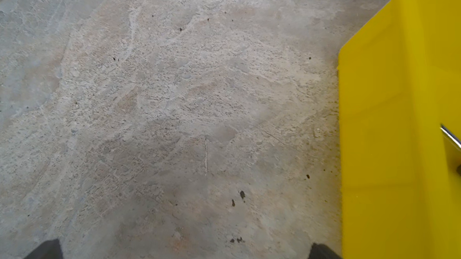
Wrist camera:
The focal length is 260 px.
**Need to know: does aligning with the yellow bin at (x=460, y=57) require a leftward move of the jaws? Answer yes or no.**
no

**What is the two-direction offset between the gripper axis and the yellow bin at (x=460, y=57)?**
19.6 cm to the right, 2.3 cm up

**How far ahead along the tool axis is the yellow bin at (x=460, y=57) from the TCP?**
11.9 cm

